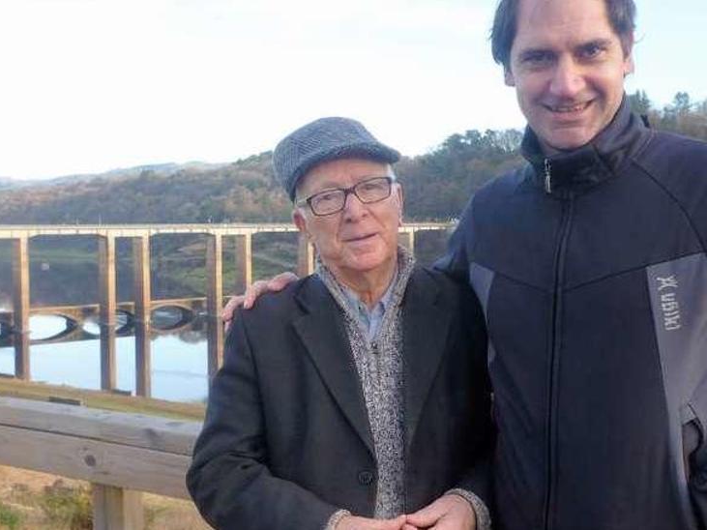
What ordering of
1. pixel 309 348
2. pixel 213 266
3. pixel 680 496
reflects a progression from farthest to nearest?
1. pixel 213 266
2. pixel 309 348
3. pixel 680 496

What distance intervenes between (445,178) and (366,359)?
49902 millimetres

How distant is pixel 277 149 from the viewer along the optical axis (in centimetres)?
165

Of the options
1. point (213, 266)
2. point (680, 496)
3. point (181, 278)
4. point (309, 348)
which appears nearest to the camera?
point (680, 496)

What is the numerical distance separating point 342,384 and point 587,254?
41 centimetres

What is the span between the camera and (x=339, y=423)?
1507 millimetres

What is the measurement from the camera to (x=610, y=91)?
1431mm

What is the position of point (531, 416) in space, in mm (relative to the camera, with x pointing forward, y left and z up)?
(1379, -244, -207)

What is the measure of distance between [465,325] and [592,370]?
281 millimetres

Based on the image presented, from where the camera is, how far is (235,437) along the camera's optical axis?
1519 millimetres

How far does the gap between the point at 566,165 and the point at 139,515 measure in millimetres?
1270

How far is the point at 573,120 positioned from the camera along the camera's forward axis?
1444 mm

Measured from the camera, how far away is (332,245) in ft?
5.13

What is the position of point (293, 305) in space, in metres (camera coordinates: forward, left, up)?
(1.59, 0.10, -0.06)

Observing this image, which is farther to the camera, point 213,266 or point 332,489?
point 213,266

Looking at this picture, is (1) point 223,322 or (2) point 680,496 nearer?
(2) point 680,496

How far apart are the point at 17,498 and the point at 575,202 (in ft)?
15.1

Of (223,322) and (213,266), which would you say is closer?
(223,322)

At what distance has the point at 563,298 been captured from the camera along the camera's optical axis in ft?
4.46

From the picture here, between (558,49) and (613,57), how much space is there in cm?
8

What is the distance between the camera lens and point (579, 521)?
1332 millimetres

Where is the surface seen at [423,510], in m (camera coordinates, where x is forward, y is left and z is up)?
(1.48, -0.10, -0.36)

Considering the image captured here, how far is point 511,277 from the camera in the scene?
1.44 metres
